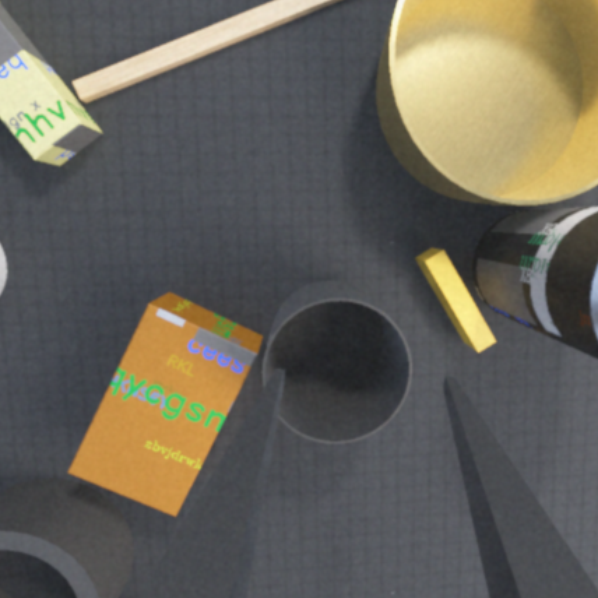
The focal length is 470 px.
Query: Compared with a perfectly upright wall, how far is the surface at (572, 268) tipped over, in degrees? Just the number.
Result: 0
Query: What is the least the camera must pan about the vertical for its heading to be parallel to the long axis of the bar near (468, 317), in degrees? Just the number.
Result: 31
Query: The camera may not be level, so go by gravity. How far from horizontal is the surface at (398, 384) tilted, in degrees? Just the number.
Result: 90
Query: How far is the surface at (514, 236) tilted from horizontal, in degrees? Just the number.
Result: 90
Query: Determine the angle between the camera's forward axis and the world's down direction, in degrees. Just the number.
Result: 9
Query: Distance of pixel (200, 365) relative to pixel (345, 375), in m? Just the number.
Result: 0.09
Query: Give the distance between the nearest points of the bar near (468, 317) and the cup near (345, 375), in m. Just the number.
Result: 0.03
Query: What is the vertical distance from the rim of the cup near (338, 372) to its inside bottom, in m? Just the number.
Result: 0.06
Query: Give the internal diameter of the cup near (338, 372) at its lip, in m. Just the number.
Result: 0.07
